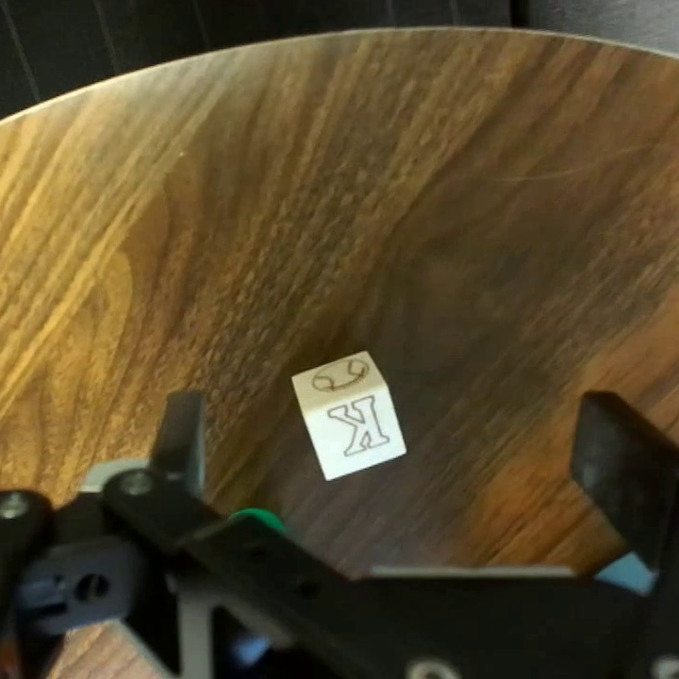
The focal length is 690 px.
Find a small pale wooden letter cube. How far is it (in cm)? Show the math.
Position in the image: (349, 416)
Endpoints: (331, 362), (368, 467)
Size in the image = √((368 − 331)² + (467 − 362)²) = 111 px
Physical size ≈ 4.0 cm
Distance = focal length × physical size ÷ size in the image = 690 × 4.0 ÷ 111 = 24.9 cm
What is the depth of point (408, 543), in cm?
29.5
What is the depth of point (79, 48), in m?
1.162
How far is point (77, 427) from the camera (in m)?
0.262
